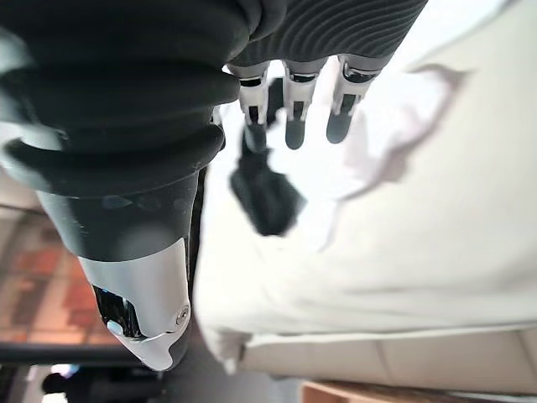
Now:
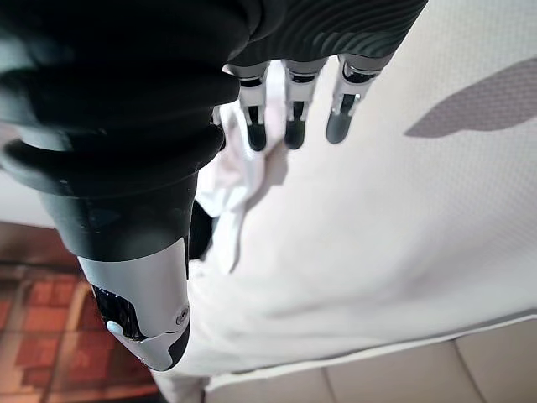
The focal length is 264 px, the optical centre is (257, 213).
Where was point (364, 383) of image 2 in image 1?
[421, 356]
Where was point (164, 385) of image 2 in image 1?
[210, 336]
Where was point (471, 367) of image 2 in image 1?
[531, 352]
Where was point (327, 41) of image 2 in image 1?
on the gripper
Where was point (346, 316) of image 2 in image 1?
[426, 300]
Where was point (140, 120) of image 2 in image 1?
on the gripper
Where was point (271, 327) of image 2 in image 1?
[344, 301]
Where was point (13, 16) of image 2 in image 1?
on the gripper
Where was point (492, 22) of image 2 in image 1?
out of view
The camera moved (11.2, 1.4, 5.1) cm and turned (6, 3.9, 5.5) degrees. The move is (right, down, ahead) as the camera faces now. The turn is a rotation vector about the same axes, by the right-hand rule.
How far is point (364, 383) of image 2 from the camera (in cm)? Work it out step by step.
Match in image 1: (421, 356)
Lens distortion: small
Without the rotation = (421, 356) rotated by (-6, -3.9, -5.5) degrees = (420, 371)
Parallax in x = 420 − 364 = 56 px
Pixels from centre = 420 − 257 = 163 px
Depth = (focal length × move right − pixels from centre × move ahead) / parallax = (264 × 11.2 − 163 × 5.1) / 56 = (2956.8 − 831.3) / 56 = 2125.5 / 56 = 38.0 cm
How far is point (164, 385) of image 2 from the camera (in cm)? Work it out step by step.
Match in image 1: (210, 336)
Lens distortion: small
Without the rotation = (210, 336) rotated by (-6, -3.9, -5.5) degrees = (202, 379)
Parallax in x = 202 − 164 = 38 px
Pixels from centre = 202 − 257 = -55 px
Depth = (focal length × move right − pixels from centre × move ahead) / parallax = (264 × 11.2 − (-55) × 5.1) / 38 = (2956.8 − (-280.5)) / 38 = 3237.3 / 38 = 85.2 cm
